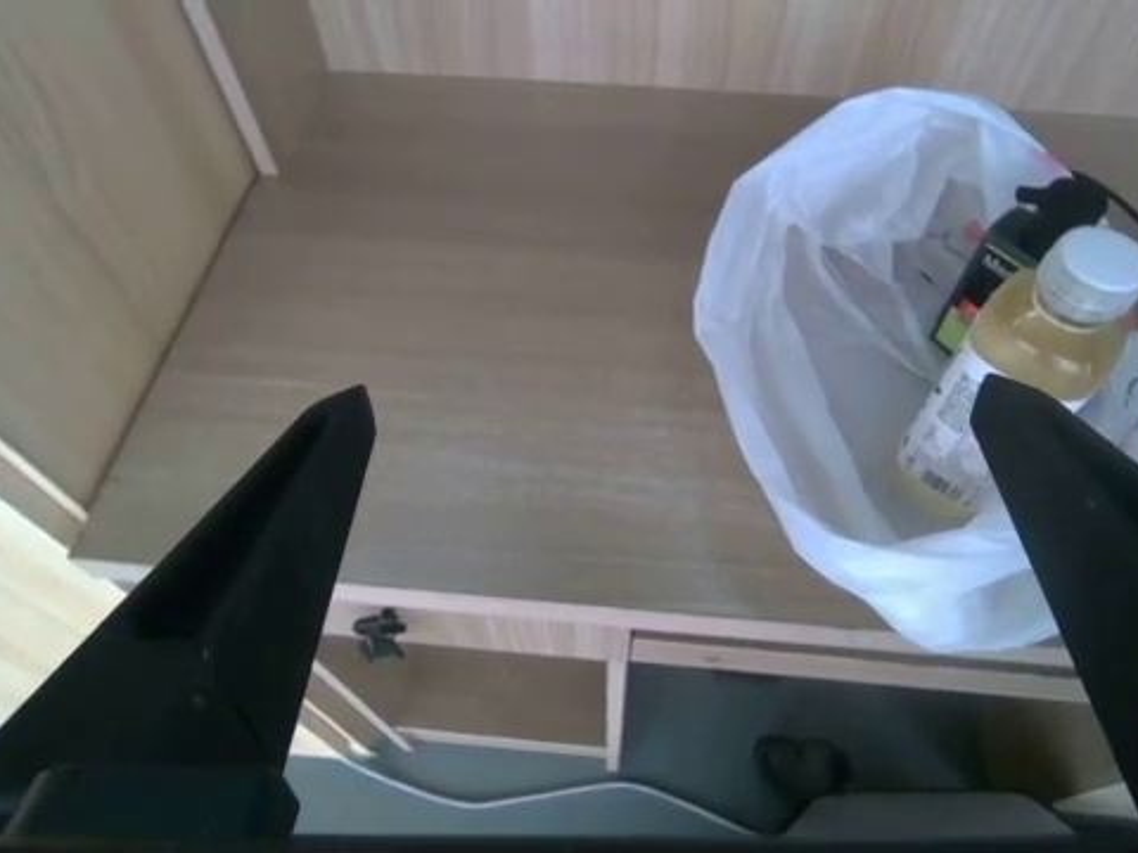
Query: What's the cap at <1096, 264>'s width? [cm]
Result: 3.9cm
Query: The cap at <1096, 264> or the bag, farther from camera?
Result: the bag
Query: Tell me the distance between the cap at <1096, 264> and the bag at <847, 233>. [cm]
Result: 24.5cm
